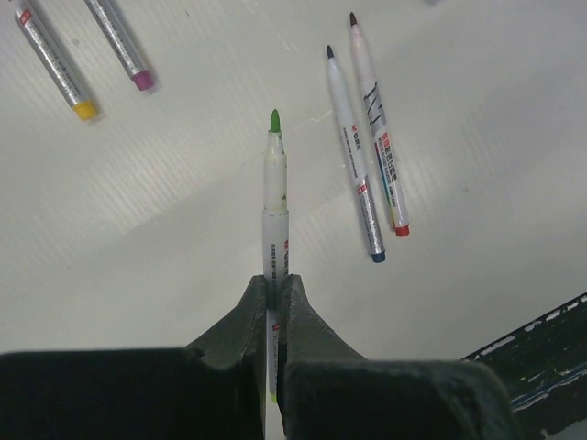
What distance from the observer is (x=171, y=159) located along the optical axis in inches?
8.24

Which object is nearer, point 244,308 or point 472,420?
point 472,420

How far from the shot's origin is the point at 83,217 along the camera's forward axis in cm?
21.4

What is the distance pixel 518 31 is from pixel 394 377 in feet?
0.81

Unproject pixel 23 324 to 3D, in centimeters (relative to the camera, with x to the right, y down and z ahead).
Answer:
(-18.0, 6.7, 23.1)

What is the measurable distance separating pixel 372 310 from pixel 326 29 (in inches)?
7.23

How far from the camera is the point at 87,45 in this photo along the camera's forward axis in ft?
0.61

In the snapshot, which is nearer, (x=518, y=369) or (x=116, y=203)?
(x=116, y=203)

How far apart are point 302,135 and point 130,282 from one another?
0.14 metres

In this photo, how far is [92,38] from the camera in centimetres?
18.6

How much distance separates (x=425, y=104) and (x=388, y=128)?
2.6cm

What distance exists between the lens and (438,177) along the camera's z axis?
0.23m

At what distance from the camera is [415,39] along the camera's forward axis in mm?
204

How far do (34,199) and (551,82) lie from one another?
1.059 ft

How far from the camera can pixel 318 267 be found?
0.24 meters

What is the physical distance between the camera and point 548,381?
0.952 ft

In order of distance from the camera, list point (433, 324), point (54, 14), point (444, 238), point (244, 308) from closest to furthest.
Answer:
point (244, 308), point (54, 14), point (444, 238), point (433, 324)

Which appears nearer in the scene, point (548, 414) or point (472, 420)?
point (472, 420)

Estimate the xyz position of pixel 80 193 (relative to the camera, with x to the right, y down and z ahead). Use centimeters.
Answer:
(-12.9, -1.7, 21.0)

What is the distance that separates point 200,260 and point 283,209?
0.12 meters

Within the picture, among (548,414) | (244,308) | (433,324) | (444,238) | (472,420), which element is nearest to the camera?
(472,420)

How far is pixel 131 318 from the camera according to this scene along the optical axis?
0.24m

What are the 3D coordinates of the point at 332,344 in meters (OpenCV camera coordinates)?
(0.008, 0.028, 0.081)
